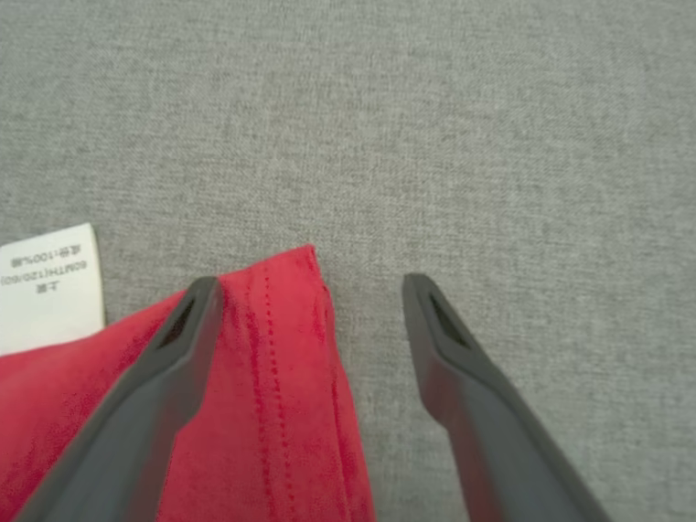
Query: How far does pixel (414, 140) lie from the point of view of this shot (cm)? Roughly is fine. Spell it out.
Result: Fourteen centimetres.
Query: What is the depth value of pixel (576, 235) (cm)? Roughly is fine. Spell it out.
Result: Thirteen centimetres.
Query: Checking: how far is pixel (377, 122) from my camera right now (cm)? Roughly is fine. Spell it out.
Result: Fourteen centimetres.
Query: What's the camera depth reading for pixel (373, 395) (cm)? Roughly is fine. Spell it out.
Result: Eleven centimetres.
Query: What's nearer the camera in this picture, pixel (367, 137) or pixel (261, 322)?
Result: Pixel (261, 322).
Query: How far does the camera sit from pixel (676, 232) (cm)? Roughly is fine. Spell it out.
Result: Fourteen centimetres.
Query: In three-dimensional space, how far apart are pixel (261, 322) and pixel (373, 395) (cm)? Roughly is fine. Spell it out.
Result: Three centimetres.
Query: how far away is pixel (414, 140) from pixel (676, 232)
Report lengths in cm. Roughly is fine. Spell it out.
Result: Eight centimetres.
